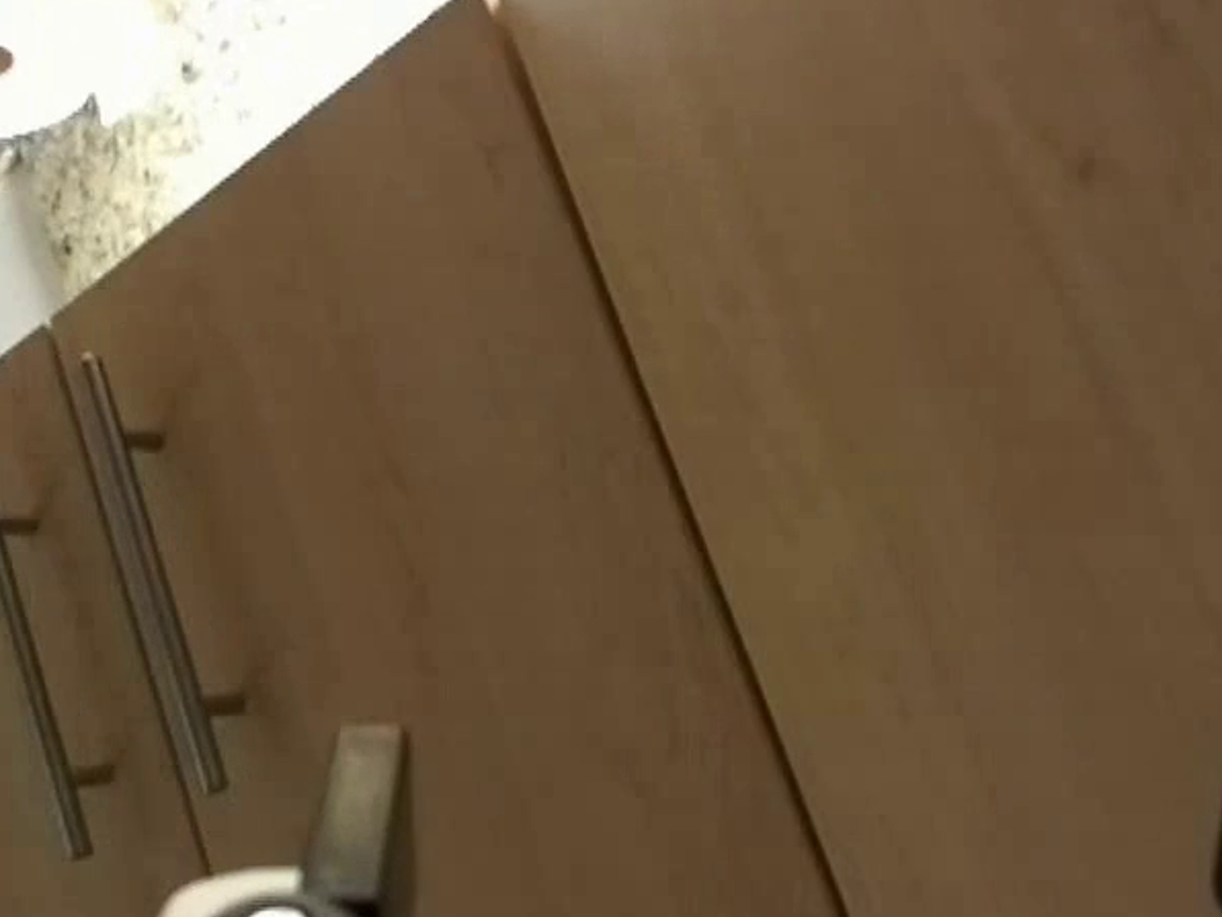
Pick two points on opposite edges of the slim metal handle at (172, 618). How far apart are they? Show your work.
True size ≈ 20.4 cm
Endpoints: (91, 353), (225, 788)
Size in pixels = sqrt((225 - 91)^2 + (788 - 353)^2) = 455 px
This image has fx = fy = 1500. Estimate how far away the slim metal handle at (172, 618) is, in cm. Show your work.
Depth = focal length * true size / size in pixels = 1500 * 20.4 / 455 = 67.3 cm
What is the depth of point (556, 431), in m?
0.56
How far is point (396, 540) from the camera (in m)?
0.60
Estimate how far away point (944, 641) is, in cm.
48.0
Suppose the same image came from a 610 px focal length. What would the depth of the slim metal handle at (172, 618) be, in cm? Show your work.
Depth = focal length * true size / size in pixels = 610 * 20.4 / 455 = 27.3 cm
